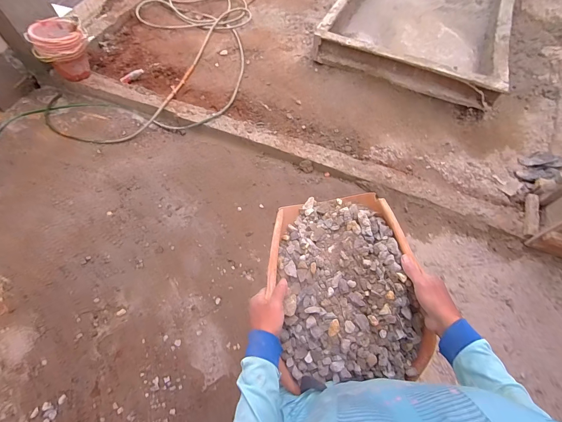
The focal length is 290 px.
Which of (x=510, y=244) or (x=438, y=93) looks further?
(x=438, y=93)

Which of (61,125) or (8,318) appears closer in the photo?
(8,318)

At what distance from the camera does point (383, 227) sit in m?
0.615

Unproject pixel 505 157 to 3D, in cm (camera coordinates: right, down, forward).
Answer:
(146.0, -35.1, 191.9)

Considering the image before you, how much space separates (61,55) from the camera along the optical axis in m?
1.893

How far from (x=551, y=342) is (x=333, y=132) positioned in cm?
160.7

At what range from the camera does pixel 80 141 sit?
199.0cm

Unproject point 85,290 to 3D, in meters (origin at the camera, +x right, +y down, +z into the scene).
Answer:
(-0.997, 0.404, 1.500)

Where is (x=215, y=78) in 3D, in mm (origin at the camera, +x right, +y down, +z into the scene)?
(-492, -998, 2217)

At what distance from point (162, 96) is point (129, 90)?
0.265 m

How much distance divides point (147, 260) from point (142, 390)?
0.612 m

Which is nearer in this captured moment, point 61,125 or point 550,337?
point 550,337

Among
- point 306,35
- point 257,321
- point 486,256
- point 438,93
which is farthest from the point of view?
point 306,35

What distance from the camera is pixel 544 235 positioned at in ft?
5.043

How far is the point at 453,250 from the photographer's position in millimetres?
1637

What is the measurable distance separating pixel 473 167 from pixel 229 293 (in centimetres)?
172.2

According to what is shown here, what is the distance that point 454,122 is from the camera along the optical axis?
198.7 centimetres

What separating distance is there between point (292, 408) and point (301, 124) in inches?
70.75

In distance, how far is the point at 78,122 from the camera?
6.853 ft

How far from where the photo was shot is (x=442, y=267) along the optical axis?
5.151ft

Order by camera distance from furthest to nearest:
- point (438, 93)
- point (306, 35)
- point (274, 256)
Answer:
point (306, 35), point (438, 93), point (274, 256)

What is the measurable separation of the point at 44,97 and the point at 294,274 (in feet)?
8.584

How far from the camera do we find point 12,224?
1679mm
